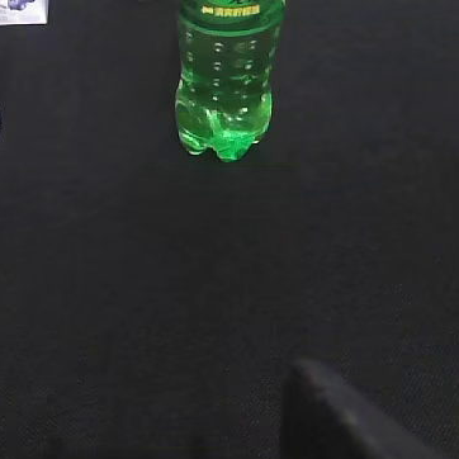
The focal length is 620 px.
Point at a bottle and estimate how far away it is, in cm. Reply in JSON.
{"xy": [230, 37], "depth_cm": 32.8}
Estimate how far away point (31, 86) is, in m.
0.442
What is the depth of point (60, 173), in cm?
39.0
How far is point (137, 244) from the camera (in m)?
0.355
